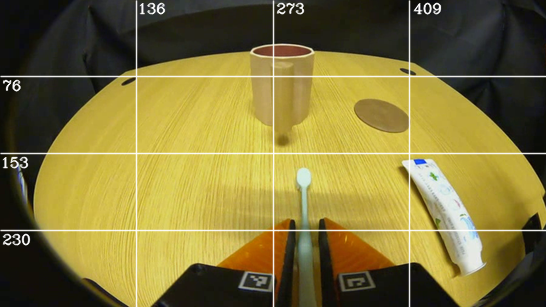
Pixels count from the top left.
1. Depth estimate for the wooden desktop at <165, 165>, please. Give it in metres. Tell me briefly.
Around 0.205 m.
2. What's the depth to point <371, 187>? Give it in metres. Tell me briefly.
Maybe 0.170 m.
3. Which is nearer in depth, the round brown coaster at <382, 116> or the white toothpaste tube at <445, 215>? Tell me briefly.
The white toothpaste tube is nearer.
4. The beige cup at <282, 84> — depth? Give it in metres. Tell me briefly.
The camera is 0.162 m from the beige cup at <282, 84>.
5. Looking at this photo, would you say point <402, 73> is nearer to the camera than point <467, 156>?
No
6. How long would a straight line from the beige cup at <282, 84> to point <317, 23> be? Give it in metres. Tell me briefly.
Approximately 0.474 m.
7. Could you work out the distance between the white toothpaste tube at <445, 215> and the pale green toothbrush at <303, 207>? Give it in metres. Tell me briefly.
About 0.136 m, straight-line.
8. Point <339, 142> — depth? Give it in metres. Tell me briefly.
Looks like 0.218 m.
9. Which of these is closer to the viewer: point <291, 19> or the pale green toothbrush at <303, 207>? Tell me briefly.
The pale green toothbrush at <303, 207>, by the look of it.
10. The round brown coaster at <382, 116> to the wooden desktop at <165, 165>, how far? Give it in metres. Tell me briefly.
Roughly 0.304 m.
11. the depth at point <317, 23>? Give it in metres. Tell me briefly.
Roughly 0.444 m from the viewpoint.
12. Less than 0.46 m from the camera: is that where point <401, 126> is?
Yes
